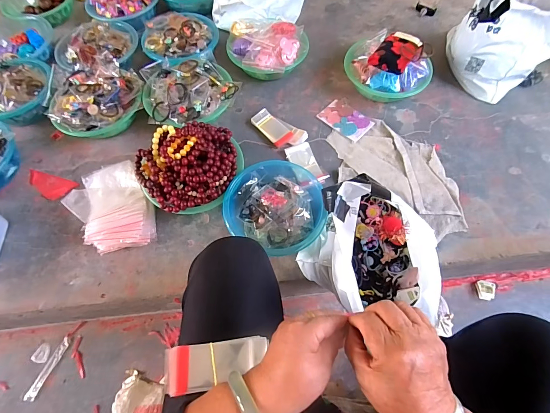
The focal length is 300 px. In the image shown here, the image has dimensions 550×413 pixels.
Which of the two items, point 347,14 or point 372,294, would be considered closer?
point 372,294

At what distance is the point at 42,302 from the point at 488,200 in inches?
42.34

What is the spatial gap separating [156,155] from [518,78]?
103.9 cm

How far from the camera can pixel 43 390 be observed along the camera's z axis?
0.764 metres

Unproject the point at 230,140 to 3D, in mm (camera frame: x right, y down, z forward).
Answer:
(-108, -160, 744)

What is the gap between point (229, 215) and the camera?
26.35 inches

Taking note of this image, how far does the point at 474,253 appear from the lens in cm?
70.4

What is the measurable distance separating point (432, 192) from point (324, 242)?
1.057 ft

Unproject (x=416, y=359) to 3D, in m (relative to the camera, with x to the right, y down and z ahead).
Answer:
(0.118, 0.127, 0.253)

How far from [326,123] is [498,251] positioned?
1.728 feet

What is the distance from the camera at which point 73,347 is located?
2.634 ft

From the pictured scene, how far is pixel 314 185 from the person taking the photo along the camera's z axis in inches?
28.05

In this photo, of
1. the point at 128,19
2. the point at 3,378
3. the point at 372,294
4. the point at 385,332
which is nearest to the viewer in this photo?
the point at 385,332

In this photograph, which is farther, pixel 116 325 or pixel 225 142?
pixel 116 325

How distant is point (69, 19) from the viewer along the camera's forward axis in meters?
1.101

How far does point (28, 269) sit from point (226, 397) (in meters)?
0.671

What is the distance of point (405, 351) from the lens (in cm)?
25.4

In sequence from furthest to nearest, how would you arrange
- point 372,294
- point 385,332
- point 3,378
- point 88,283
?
point 3,378 > point 88,283 > point 372,294 > point 385,332

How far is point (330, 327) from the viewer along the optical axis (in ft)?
0.996

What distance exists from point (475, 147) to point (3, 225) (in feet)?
3.988

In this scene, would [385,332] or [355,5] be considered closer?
[385,332]

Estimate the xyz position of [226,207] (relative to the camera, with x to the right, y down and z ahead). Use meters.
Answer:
(-0.106, 0.002, 0.669)

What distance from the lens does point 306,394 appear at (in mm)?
268
